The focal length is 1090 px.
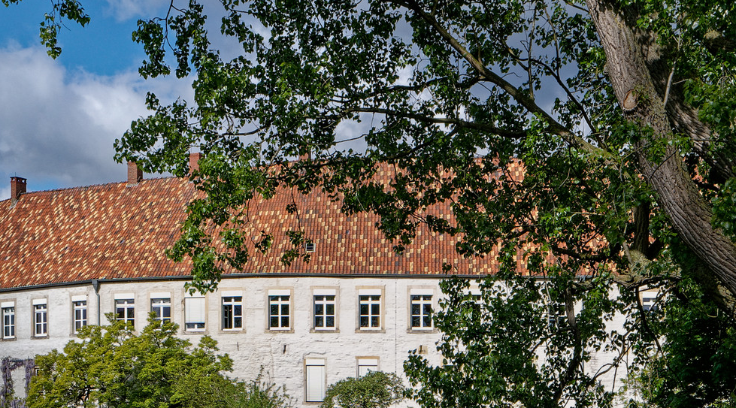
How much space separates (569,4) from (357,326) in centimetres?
3048

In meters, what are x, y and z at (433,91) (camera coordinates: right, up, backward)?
(0.90, 1.57, -15.43)

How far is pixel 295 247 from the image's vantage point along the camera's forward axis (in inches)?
659

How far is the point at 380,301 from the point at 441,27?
28667 mm

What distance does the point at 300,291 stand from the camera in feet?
141

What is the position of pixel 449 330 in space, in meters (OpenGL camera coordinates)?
(1.12, -1.74, -15.09)

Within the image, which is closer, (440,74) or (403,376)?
(440,74)

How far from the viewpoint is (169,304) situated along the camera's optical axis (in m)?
44.2

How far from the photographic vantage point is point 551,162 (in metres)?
13.2

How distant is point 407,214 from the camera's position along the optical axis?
53.4 feet

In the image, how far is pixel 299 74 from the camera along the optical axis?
1342 centimetres

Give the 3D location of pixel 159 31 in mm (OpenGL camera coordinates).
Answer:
(-2722, 2238, -14103)

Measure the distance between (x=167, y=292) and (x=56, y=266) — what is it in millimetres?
6265

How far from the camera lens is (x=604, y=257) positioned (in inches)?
584

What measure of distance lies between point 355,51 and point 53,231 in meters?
37.8

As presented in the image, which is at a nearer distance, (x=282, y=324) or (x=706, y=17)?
(x=706, y=17)

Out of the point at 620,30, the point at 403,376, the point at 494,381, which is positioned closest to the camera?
the point at 620,30

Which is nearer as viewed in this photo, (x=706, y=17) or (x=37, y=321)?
(x=706, y=17)

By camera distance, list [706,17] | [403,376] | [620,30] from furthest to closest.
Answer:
[403,376] → [620,30] → [706,17]

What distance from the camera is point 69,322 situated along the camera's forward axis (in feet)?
149

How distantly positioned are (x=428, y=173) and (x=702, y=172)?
417cm

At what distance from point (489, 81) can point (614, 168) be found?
3610mm

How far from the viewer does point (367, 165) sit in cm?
1535
